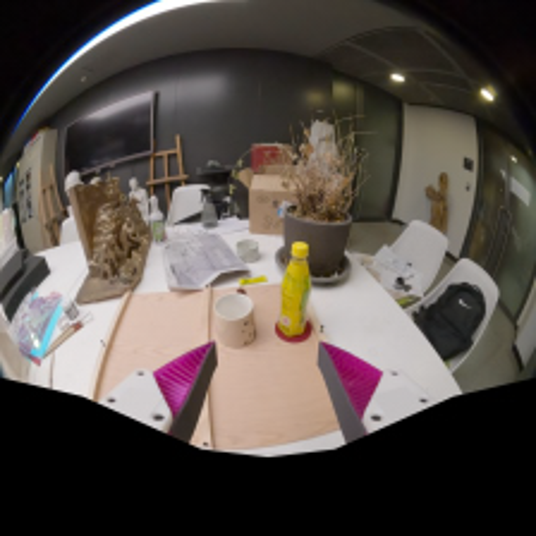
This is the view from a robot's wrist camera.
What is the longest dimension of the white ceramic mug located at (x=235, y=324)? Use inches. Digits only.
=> 4.7
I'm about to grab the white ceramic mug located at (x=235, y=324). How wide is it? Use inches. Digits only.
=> 2.9
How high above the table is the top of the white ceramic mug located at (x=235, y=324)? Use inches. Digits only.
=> 3.6
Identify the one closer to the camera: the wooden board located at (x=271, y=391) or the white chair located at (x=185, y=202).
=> wooden board
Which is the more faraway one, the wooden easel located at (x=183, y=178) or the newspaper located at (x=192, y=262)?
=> wooden easel
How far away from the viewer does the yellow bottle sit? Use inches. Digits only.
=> 15.5
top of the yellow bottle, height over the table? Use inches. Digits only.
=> 8.9
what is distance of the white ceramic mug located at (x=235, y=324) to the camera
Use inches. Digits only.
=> 16.1
